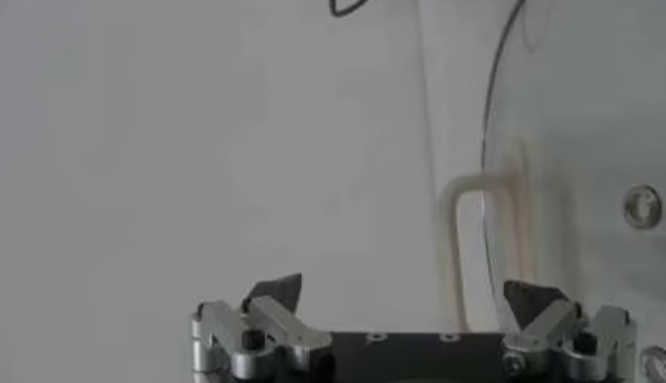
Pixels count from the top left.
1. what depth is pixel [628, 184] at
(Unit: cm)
Around 20.7 centimeters.
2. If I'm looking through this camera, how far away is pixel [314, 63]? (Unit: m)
Around 0.617 meters.
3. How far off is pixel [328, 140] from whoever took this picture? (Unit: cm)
Around 62.3 centimeters.
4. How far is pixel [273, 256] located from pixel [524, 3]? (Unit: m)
Around 0.434 meters.
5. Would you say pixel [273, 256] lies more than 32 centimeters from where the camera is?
Yes.
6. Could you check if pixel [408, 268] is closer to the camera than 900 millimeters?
Yes.
